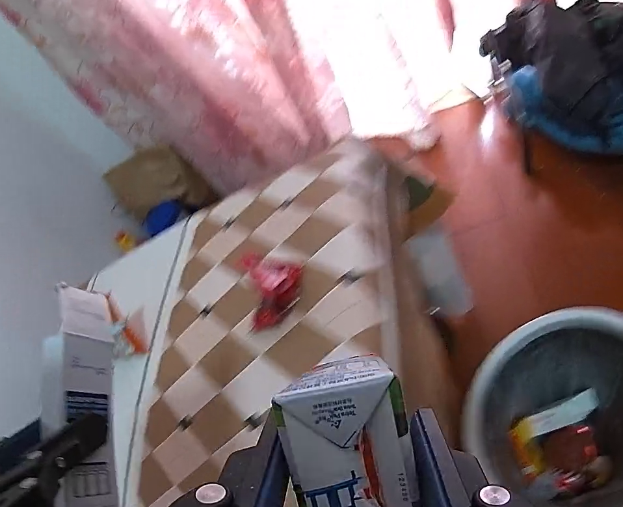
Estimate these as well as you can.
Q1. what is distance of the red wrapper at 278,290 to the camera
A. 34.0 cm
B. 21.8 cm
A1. A. 34.0 cm

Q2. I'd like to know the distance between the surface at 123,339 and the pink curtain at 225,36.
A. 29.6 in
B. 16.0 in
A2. A. 29.6 in

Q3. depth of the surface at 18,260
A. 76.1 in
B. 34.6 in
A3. B. 34.6 in

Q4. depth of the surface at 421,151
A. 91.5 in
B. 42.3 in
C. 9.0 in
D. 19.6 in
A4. B. 42.3 in

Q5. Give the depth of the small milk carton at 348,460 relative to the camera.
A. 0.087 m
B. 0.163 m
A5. A. 0.087 m

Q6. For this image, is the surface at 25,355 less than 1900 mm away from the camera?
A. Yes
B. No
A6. A. Yes

